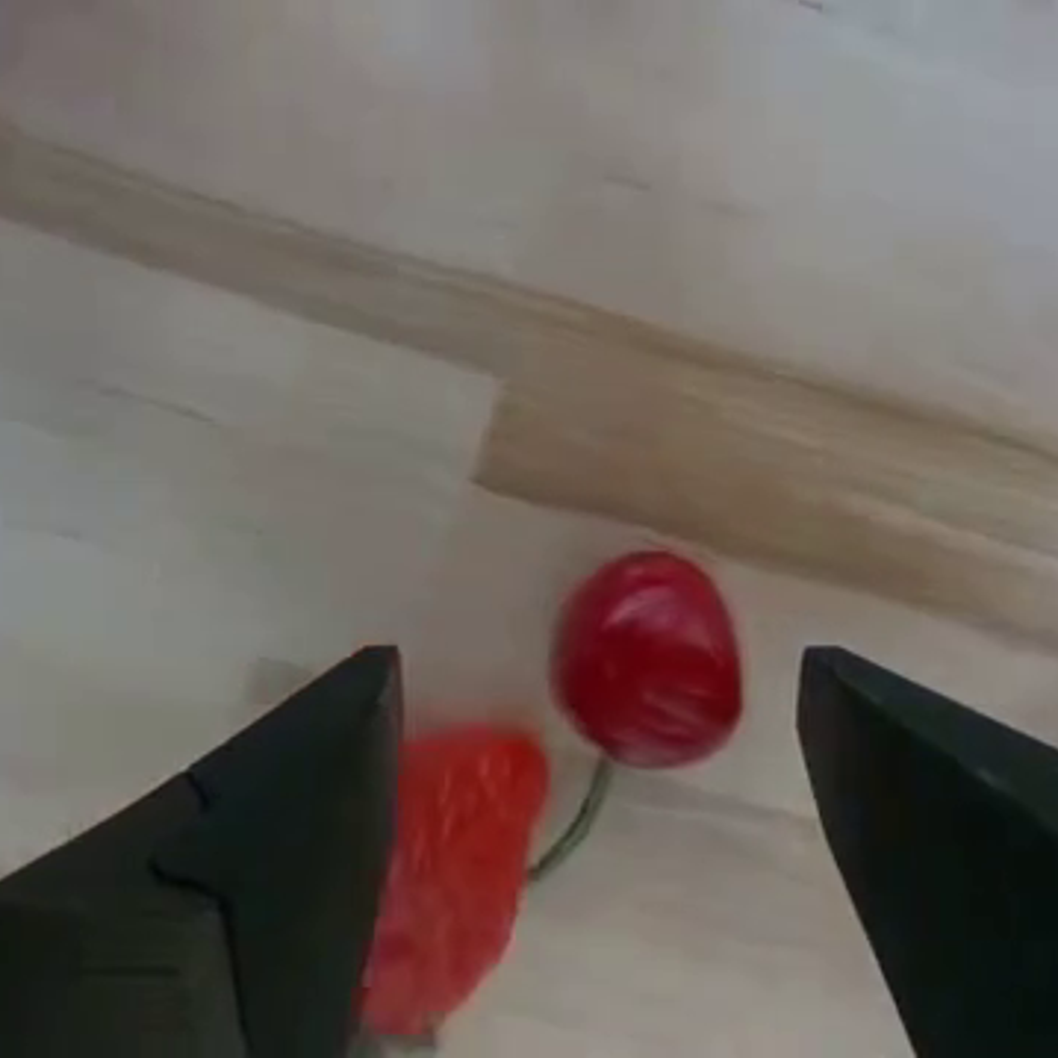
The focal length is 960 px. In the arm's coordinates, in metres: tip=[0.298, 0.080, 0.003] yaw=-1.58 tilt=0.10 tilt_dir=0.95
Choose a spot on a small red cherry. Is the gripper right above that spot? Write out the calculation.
Small red cherry: at (649, 652)
Where the gripper would land: (632, 690)
Error right in the image ≈ 0.002 m
Error up in the image ≈ 0.005 m
Image right, in the arm's axes = (cos(yaw), sin(yaw)) = (cos(-1.58), sin(-1.58)) = (-0.009, -1.000)
Image up, in the arm's axes = (-sin(yaw), cos(yaw)) = (1.000, -0.009)
Move = error right * image right + error up * image up = 0.002 * (-0.009, -1.000) + 0.005 * (1.000, -0.009) = (0.005, -0.002) m
Target = tip + move = (0.298, 0.080) + (0.005, -0.002) = (0.303, 0.078) m
Distance to move = sqrt(0.005^2 + (-0.002)^2) = 0.005 m
Lined up (within 0.02 m)? 0.005 < 0.02, so yes
